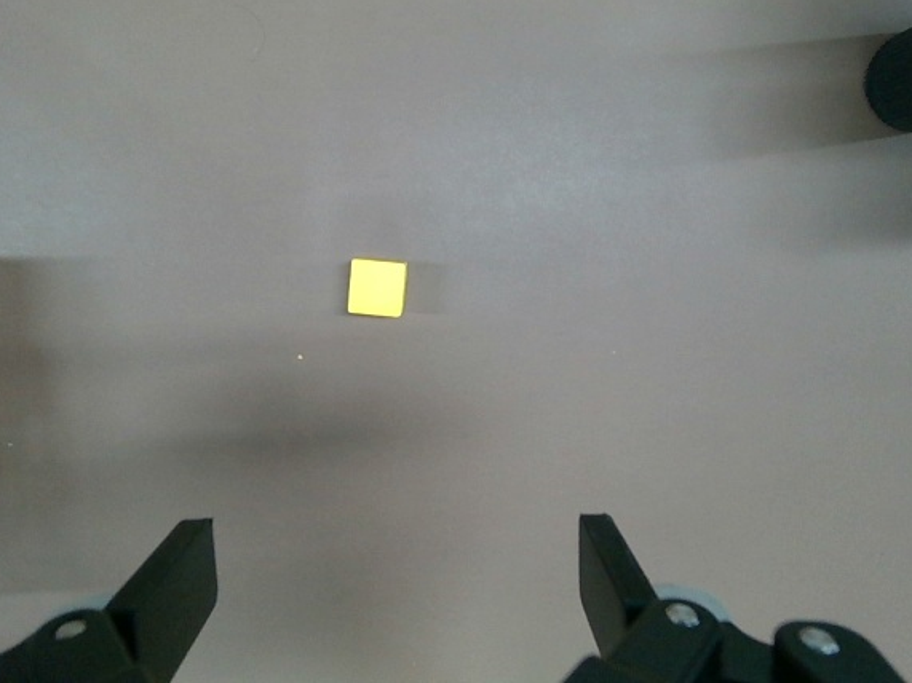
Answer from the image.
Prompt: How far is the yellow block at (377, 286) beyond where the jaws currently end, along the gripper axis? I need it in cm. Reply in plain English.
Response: For the fingertips to be even with the yellow block at (377, 286), the arm must advance 39 cm.

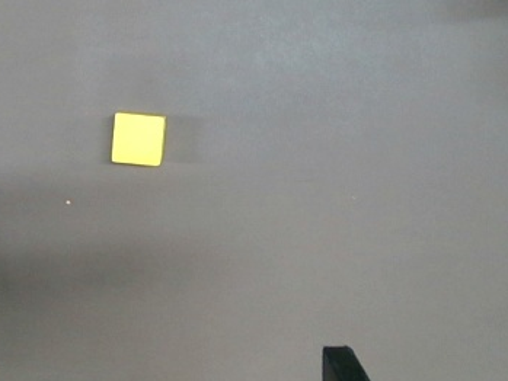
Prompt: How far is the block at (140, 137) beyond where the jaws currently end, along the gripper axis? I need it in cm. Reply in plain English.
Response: For the fingertips to be even with the block at (140, 137), the arm must advance 39 cm.

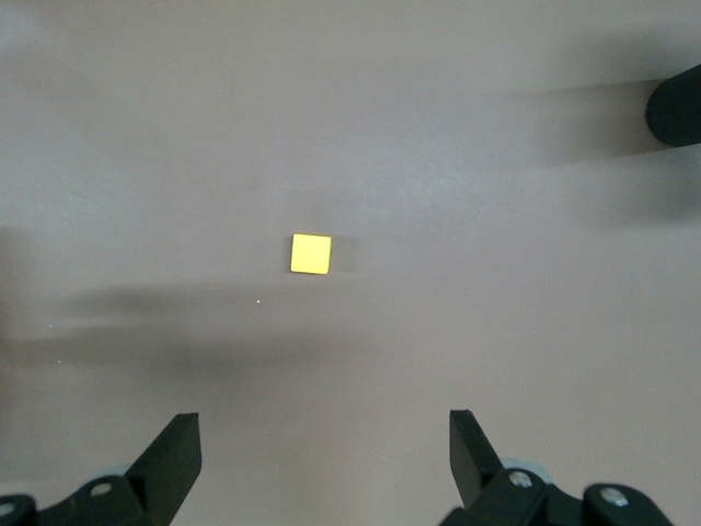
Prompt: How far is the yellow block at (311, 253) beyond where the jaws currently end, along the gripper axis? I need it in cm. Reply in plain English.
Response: For the fingertips to be even with the yellow block at (311, 253), the arm must advance 39 cm.

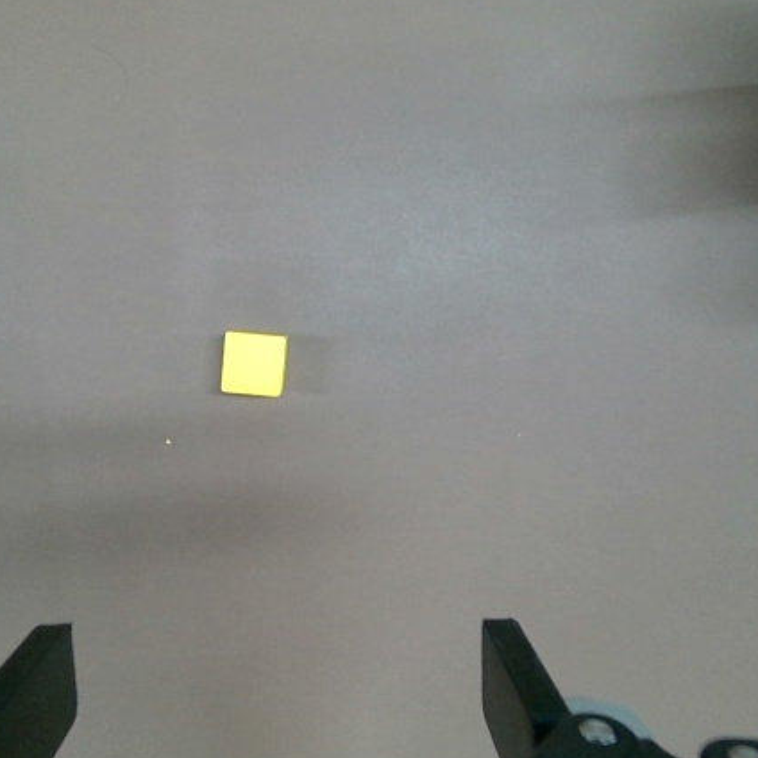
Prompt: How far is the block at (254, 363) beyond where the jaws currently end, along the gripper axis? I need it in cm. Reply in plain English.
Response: For the fingertips to be even with the block at (254, 363), the arm must advance 39 cm.

